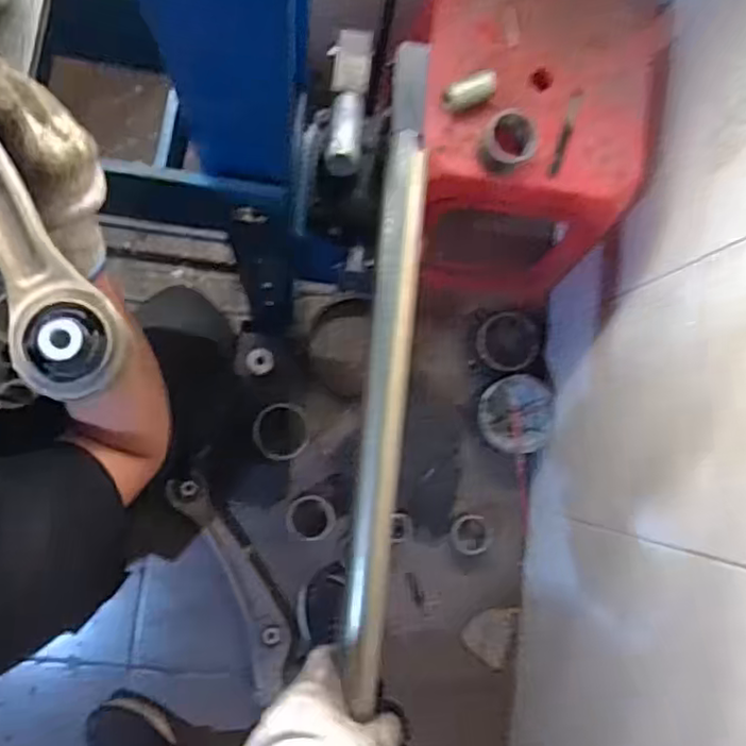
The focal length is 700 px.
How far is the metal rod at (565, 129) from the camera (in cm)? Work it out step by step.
Edge pixels: (579, 89), (552, 177)
Actual size ≈ 10.9 cm
Apparent size = √((579 - 552)² + (177 - 89)²) = 92 px
Depth = focal length × actual size / apparent size = 700 × 10.9 / 92 = 82.9 cm
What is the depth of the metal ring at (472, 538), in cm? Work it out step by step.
Edge pixels: (470, 513), (470, 557)
Actual size ≈ 7.3 cm
Apparent size = 557 - 513 = 44 px
Depth = focal length × actual size / apparent size = 700 × 7.3 / 44 = 116.1 cm
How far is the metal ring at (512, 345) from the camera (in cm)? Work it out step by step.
Edge pixels: (473, 341), (542, 341)
Actual size ≈ 11.4 cm
Apparent size = 542 - 473 = 69 px
Depth = focal length × actual size / apparent size = 700 × 11.4 / 69 = 115.7 cm
